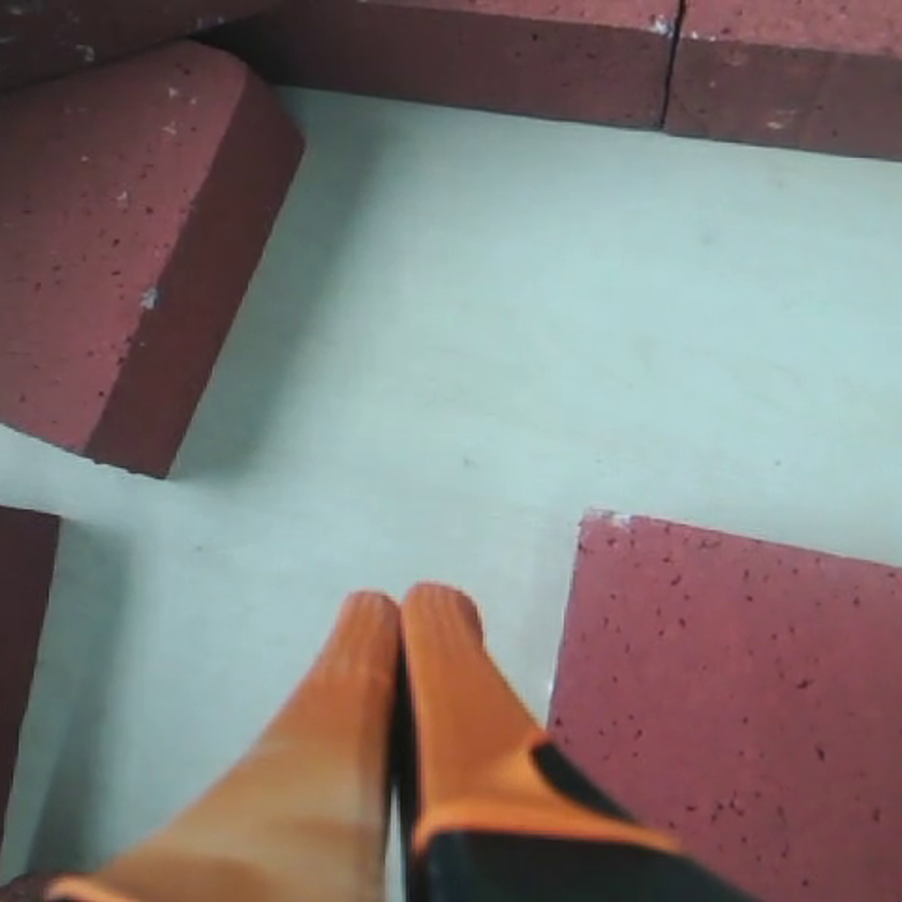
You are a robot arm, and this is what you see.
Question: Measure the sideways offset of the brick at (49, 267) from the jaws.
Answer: It comes to 9.7 cm left.

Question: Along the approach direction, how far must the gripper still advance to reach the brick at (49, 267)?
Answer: 15.4 cm ahead.

